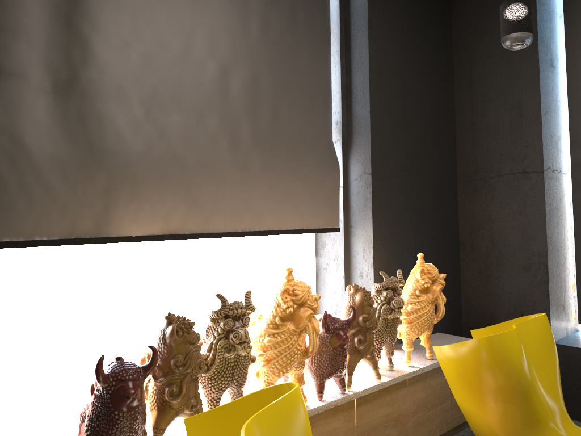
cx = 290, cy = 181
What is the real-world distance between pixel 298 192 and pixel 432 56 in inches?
66.1

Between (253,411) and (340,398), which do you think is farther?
(340,398)

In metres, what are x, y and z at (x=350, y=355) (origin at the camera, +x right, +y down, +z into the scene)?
(0.31, 0.89, 2.58)

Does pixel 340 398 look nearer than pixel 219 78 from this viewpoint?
Yes

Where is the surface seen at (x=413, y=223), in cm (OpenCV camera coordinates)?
(90, 31, 367)

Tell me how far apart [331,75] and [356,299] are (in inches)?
65.5

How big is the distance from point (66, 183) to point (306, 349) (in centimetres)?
132

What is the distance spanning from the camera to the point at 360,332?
2.59 meters

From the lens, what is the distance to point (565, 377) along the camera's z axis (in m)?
3.46

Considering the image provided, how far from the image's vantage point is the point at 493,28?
393cm

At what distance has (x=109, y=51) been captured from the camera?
2.41 m

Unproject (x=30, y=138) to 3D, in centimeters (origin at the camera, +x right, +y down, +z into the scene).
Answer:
(-112, -19, 217)

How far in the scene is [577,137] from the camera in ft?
12.6

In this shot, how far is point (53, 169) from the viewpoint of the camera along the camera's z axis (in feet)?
7.30

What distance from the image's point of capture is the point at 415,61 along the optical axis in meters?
3.81

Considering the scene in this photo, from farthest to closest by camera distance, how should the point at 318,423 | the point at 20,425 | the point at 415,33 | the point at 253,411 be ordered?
the point at 415,33
the point at 318,423
the point at 20,425
the point at 253,411

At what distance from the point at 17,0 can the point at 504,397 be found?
9.10 ft

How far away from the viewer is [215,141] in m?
2.81

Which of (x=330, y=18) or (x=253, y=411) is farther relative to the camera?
(x=330, y=18)

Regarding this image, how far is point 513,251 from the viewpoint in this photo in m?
3.75

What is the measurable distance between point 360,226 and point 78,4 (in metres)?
2.15

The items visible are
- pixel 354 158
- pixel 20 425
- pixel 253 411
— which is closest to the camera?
pixel 253 411

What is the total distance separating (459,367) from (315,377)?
69cm
